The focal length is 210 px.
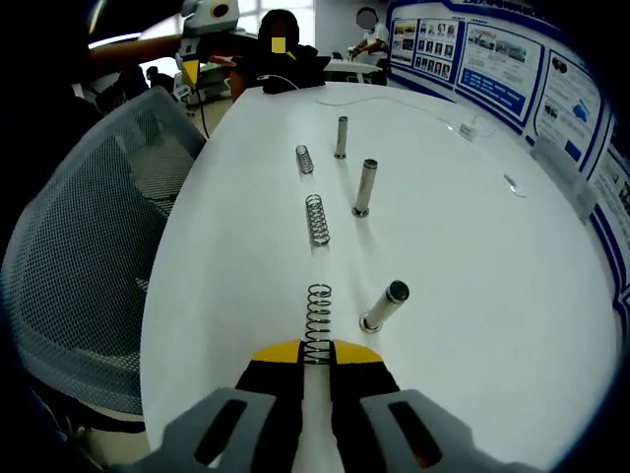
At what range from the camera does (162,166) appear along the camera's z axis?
247mm

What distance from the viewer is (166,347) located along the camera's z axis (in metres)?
0.118

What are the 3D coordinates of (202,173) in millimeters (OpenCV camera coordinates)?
(-164, -98, 247)

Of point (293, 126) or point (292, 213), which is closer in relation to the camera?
point (292, 213)

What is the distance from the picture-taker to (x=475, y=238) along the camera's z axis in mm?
187

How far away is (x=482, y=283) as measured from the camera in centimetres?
15.5

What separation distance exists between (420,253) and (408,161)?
0.166 meters

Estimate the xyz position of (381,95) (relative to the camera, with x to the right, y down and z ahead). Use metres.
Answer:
(0.210, -0.498, 0.541)

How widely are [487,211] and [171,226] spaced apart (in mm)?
403

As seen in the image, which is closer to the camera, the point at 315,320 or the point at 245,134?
the point at 315,320

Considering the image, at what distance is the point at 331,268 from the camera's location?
16.6cm

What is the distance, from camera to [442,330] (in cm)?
13.2

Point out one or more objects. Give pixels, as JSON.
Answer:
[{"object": "mesh chair", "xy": [89, 246]}]

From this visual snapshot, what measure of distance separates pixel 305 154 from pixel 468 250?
22.4cm

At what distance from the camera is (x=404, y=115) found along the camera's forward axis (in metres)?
0.411

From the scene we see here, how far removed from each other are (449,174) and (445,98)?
3.044 m

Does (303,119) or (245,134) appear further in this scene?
(303,119)

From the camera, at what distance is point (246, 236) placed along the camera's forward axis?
183mm
